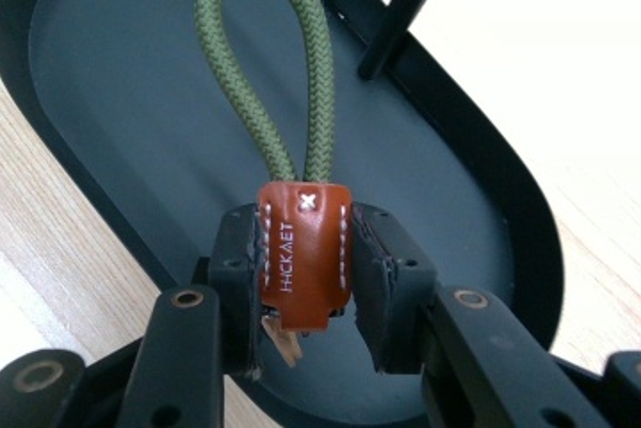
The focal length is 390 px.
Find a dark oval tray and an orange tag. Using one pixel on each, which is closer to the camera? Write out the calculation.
Dark oval tray: at (104, 66), depth ≈ 19.4 cm
Orange tag: at (305, 209), depth ≈ 8.2 cm
Depths: 8.2 < 19.4
Answer: orange tag
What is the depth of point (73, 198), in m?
0.185
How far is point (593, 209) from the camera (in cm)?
19.5
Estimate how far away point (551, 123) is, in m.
0.200
